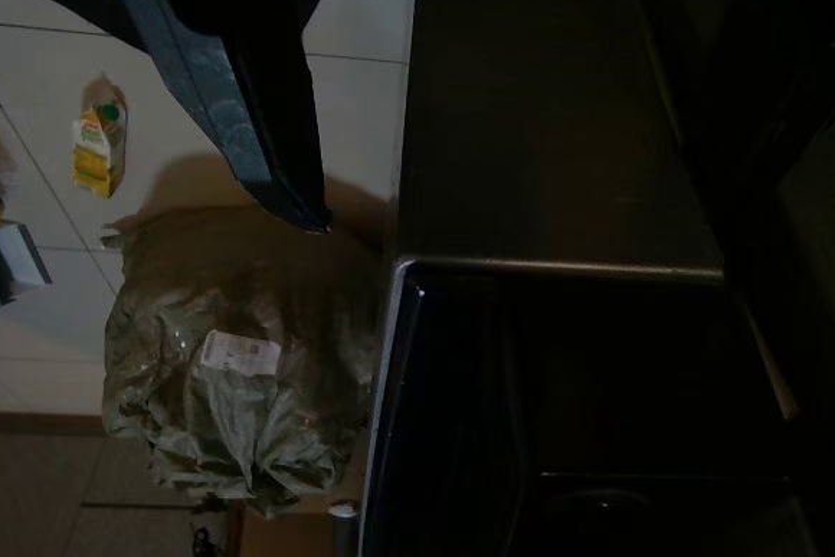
What is the true 3D distance from the crumpled bag to the small carton in inches?
approximately 17 in
What's the distance from my viewpoint to the small carton in inches?
approximately 38 in
Tell me how far into the scene the crumpled bag sits, measured from the camera. (in inches)
approximately 37 in
